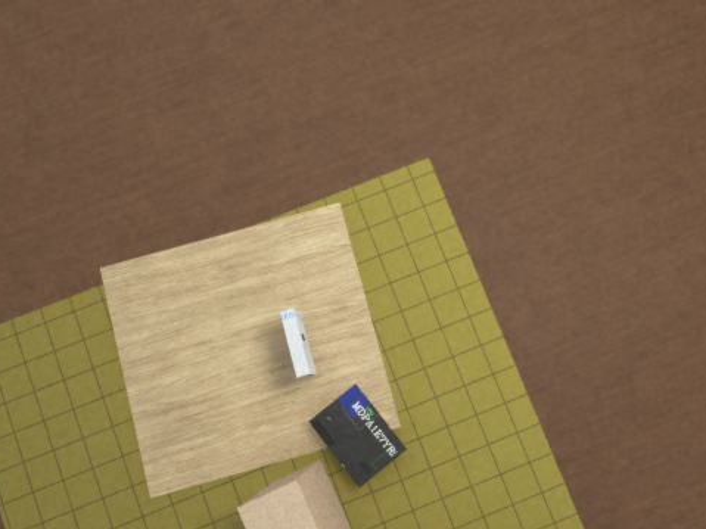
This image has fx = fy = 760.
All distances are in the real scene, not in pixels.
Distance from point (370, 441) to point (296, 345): 18.0 cm
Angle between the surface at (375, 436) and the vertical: 90°
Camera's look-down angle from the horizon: 80°
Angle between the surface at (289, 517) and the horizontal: 0°
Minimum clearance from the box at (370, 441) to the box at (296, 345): 4.8 cm
